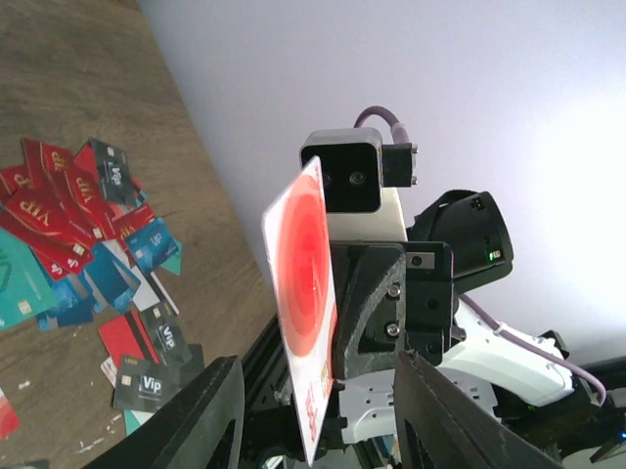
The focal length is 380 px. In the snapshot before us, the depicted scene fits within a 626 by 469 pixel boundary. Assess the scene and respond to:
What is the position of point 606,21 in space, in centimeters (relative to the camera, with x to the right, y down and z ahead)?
(46.2, -34.4, 60.5)

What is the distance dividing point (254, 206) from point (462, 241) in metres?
0.578

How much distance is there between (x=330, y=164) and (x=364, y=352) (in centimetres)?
9.9

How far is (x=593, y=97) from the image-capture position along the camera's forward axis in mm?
633

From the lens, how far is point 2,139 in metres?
0.366

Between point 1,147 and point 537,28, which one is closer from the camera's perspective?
point 1,147

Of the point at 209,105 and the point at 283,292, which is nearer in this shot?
the point at 283,292

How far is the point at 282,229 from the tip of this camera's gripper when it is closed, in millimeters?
38

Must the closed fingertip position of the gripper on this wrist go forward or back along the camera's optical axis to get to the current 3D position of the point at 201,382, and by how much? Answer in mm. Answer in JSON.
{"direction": "back", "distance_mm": 19}

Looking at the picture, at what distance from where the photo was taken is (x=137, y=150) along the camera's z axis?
1.794 feet

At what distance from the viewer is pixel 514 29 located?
0.635 m

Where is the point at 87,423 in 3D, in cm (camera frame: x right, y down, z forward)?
(-21.0, 17.0, 34.7)

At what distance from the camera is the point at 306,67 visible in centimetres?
71.6

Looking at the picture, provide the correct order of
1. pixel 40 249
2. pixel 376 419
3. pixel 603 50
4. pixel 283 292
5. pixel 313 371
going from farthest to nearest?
pixel 603 50 → pixel 376 419 → pixel 40 249 → pixel 313 371 → pixel 283 292

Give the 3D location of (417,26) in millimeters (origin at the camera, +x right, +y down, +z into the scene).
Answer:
(175, -369, 664)

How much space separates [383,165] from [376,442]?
659 millimetres

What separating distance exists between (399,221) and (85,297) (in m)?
0.334

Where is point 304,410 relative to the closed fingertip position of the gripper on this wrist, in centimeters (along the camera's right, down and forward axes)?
(-0.4, 1.7, 2.0)

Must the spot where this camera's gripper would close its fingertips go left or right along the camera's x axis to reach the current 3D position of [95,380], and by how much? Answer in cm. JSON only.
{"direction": "left", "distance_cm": 21.6}

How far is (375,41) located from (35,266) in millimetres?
622

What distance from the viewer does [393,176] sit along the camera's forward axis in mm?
210

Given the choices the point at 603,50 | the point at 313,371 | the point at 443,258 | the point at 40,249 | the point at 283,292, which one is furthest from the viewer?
the point at 603,50

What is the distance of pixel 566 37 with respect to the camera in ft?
2.040

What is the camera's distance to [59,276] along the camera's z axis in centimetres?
36.9

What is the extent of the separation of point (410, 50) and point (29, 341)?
2.250 feet

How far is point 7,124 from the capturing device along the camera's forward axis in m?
0.377

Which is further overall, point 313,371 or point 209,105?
point 209,105
